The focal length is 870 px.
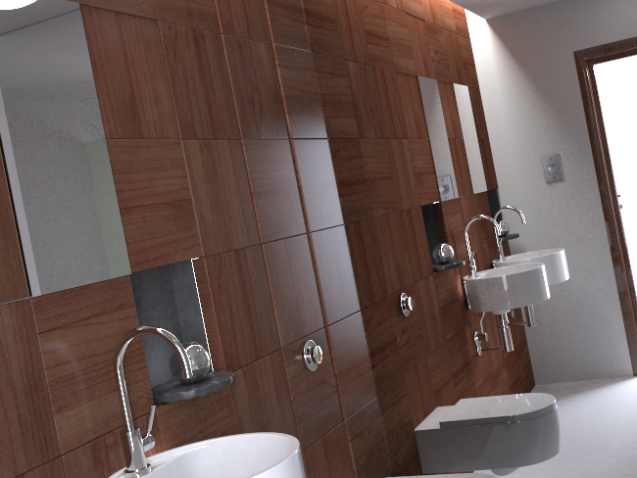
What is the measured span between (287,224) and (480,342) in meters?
0.80

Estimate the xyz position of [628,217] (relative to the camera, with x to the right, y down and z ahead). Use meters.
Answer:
(0.99, -0.07, 2.74)

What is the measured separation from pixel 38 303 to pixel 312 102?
5.02 feet

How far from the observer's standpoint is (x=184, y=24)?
7.93ft

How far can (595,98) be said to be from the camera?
2740 mm

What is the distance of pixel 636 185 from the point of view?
2.72m

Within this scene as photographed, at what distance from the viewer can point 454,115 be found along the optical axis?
2.94 m

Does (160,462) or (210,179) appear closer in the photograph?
(160,462)

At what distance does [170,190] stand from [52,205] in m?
0.44

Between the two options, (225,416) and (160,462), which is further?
(225,416)

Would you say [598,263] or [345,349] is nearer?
[598,263]

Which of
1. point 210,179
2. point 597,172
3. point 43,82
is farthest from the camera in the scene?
point 597,172

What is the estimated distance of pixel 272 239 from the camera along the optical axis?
2.67 m

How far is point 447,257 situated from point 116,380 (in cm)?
145

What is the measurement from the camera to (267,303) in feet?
8.47

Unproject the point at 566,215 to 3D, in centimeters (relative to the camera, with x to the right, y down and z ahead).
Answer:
(82, -8, 282)

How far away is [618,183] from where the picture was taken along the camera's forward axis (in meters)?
2.74

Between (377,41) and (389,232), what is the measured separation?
0.67 meters

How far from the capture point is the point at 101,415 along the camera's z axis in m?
1.88

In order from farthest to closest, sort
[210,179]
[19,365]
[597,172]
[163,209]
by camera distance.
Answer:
1. [597,172]
2. [210,179]
3. [163,209]
4. [19,365]

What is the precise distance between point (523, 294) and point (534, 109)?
62 cm

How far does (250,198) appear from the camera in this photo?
8.50 feet

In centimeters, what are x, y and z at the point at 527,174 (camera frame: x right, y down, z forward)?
(70, -21, 286)
